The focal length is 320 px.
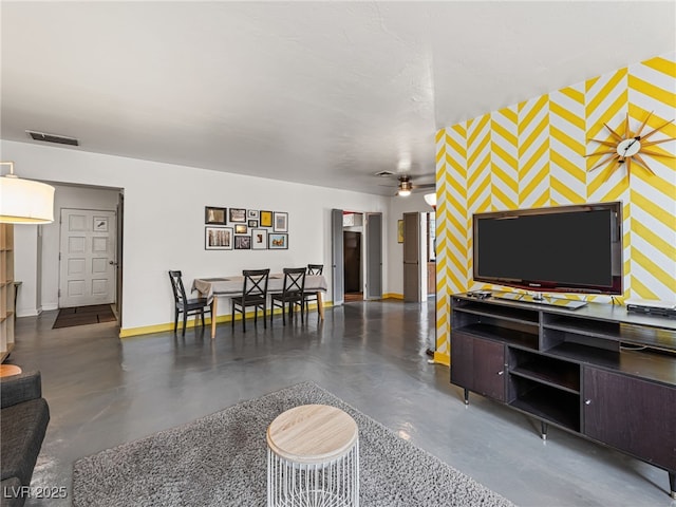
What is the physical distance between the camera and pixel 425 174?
555cm

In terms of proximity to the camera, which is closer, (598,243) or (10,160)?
(598,243)

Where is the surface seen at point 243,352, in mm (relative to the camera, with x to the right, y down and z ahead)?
(-1142, 1193, 3818)

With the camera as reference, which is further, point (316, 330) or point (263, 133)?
point (316, 330)

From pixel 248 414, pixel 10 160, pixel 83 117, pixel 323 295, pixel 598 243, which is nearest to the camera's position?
pixel 598 243

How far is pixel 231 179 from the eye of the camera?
18.0 feet

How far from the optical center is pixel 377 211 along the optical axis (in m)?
7.73

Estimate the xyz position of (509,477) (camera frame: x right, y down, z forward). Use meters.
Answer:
(0.94, 1.22, 1.72)

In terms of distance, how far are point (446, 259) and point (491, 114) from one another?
4.82 feet

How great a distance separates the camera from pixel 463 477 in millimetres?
1710

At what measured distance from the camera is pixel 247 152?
4270 millimetres

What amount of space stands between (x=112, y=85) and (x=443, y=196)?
3141 millimetres

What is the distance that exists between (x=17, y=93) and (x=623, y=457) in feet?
16.6

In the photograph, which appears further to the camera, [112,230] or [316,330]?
[112,230]

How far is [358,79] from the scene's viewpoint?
241 centimetres

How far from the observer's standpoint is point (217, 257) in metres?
5.38

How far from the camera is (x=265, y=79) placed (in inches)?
94.2

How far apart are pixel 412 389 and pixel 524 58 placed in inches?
105

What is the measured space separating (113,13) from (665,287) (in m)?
3.70

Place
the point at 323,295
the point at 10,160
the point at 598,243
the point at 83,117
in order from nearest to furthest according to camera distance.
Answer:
1. the point at 598,243
2. the point at 83,117
3. the point at 10,160
4. the point at 323,295

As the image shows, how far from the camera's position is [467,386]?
8.11 ft

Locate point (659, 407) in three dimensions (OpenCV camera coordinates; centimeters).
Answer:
(161, 77, 158)

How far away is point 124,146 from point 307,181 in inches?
119
